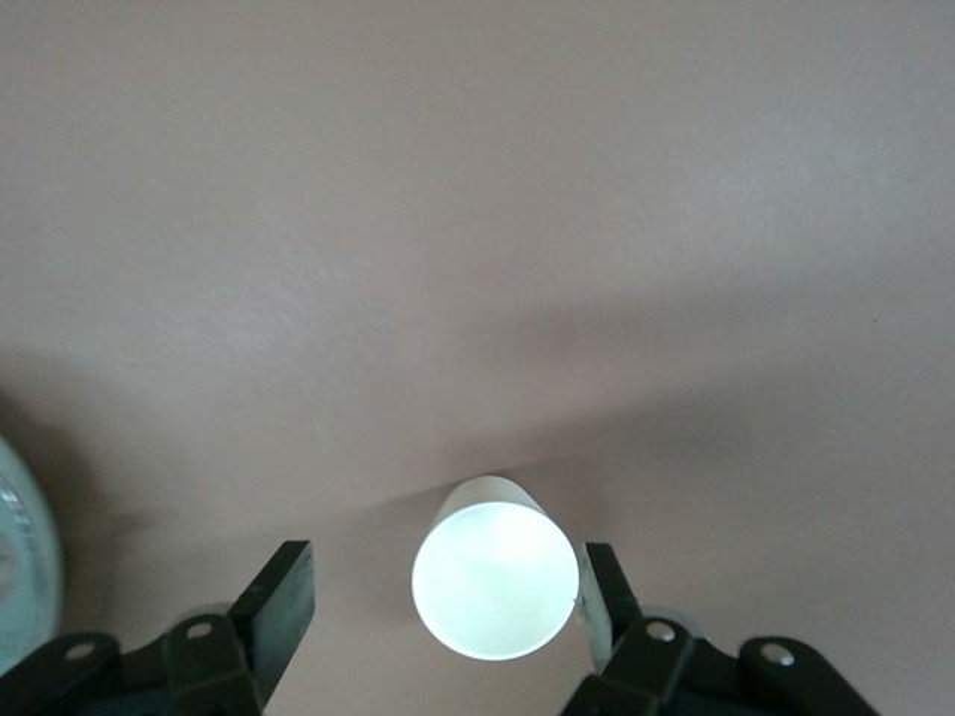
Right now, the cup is twelve centimetres from the gripper tips.
